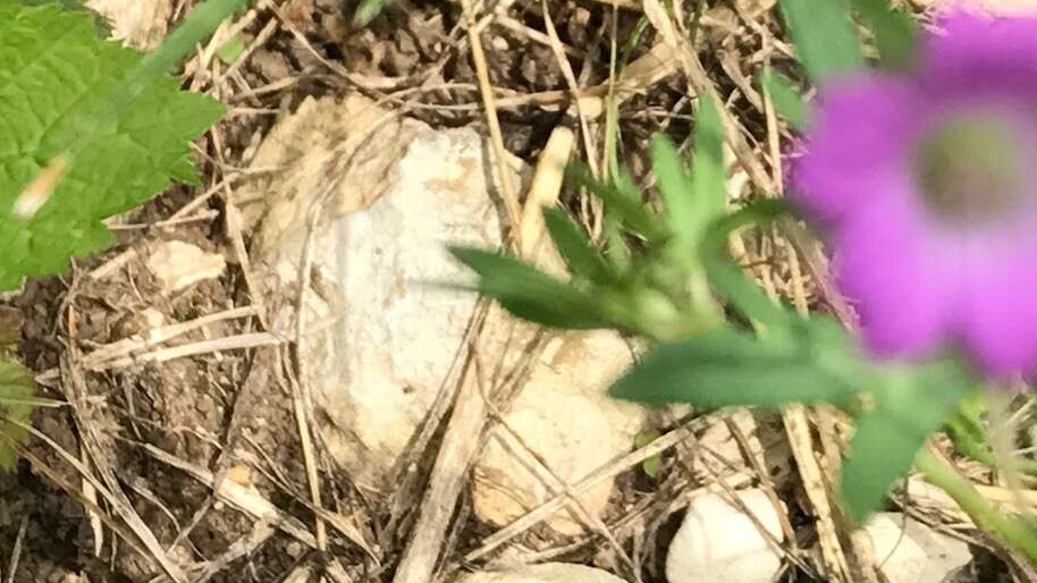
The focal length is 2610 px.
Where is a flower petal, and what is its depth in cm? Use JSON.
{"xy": [896, 279], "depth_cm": 13.7}
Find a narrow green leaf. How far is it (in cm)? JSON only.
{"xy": [750, 370], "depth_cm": 13.8}
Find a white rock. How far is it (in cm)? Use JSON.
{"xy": [369, 270], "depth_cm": 20.6}
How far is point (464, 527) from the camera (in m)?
0.200
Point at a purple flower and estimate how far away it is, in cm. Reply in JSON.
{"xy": [984, 193], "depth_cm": 14.3}
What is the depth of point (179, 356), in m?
0.204
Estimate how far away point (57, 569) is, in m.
0.197
